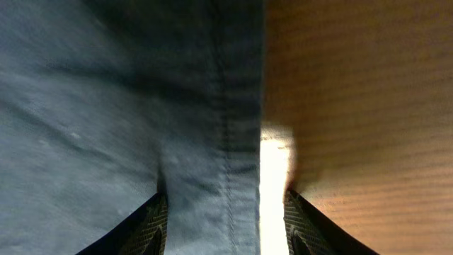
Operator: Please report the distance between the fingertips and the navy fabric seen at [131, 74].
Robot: 6.3 centimeters.
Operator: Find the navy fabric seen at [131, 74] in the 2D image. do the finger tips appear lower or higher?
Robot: Lower.
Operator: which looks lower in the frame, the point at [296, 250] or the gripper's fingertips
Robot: The point at [296, 250].
